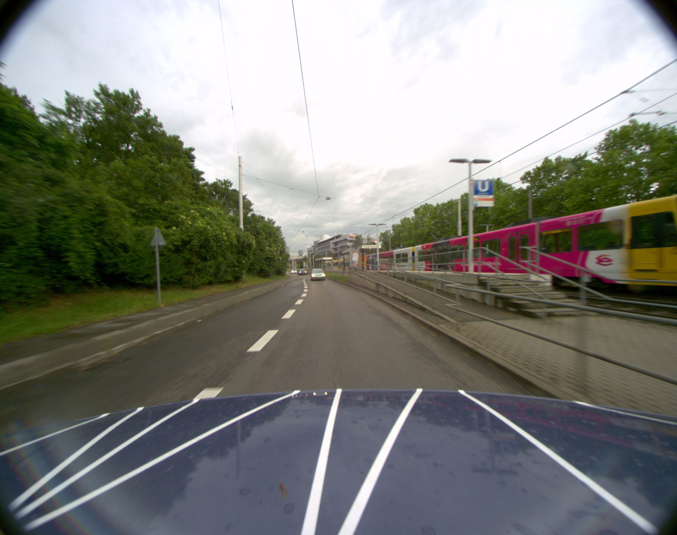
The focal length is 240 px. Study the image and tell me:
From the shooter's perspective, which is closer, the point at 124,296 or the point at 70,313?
the point at 70,313

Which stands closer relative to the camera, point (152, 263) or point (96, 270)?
point (96, 270)

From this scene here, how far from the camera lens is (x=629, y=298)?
30.1 feet

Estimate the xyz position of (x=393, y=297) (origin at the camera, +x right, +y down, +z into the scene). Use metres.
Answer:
(2.27, 1.14, 10.10)

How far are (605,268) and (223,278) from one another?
2103cm

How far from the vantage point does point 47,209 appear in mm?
6249

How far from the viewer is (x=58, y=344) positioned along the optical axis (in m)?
5.42

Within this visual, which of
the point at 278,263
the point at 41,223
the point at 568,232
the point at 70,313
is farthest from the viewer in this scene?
the point at 278,263

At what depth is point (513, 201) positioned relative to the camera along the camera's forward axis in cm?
4130

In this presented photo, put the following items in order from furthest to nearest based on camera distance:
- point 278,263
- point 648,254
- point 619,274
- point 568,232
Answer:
point 278,263
point 568,232
point 619,274
point 648,254

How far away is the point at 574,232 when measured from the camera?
10500 mm

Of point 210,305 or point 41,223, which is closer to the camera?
point 41,223

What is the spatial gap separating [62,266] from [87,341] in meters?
3.47

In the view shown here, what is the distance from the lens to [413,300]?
8.76 m

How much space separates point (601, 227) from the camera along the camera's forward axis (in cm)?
1135

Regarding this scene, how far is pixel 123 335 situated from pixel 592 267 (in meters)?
16.6

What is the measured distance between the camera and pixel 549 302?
6.27 m

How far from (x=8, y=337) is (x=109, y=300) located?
414cm

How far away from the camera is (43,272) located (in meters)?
6.86

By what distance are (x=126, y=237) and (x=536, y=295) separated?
12920 mm

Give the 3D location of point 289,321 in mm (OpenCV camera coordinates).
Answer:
(-1620, 1666, 7698)

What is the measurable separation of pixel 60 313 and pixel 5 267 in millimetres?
1828

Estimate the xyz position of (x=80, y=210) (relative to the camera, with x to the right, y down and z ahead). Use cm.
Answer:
(-764, -175, 699)
